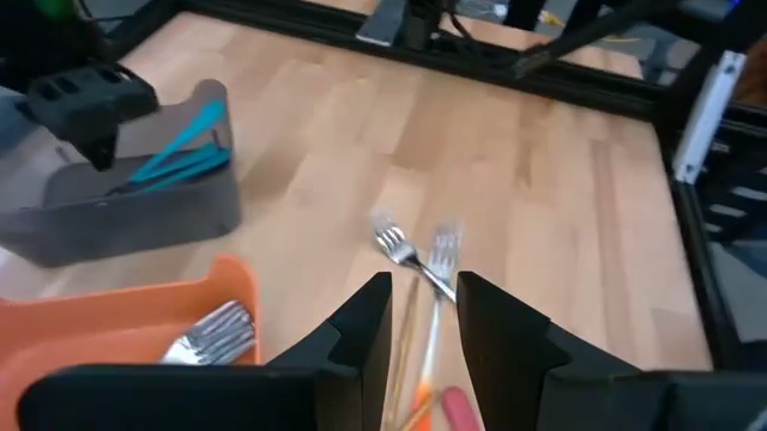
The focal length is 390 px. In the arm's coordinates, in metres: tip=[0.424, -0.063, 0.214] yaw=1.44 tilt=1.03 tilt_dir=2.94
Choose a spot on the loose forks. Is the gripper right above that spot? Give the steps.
Loose forks: at (412, 254)
Where the gripper would land: below the image
Offset right in the image ≈ 0.039 m
Offset up in the image ≈ 0.151 m
Image right, in the arm's axes = (cos(yaw), sin(yaw)) = (cos(1.44), sin(1.44)) = (0.130, 0.991)
Image up, in the arm's axes = (-sin(yaw), cos(yaw)) = (-0.991, 0.130)
Move = offset right × image right + offset up × image up = 0.039 × (0.130, 0.991) + 0.151 × (-0.991, 0.130) = (-0.145, 0.058) m
Target = tip + move = (0.424, -0.063) + (-0.145, 0.058) = (0.279, -0.005) m
Length of the move = √((-0.145)² + 0.058²) = 0.156 m
Lined up (within 0.02 m)? 0.156 ≥ 0.02, so no
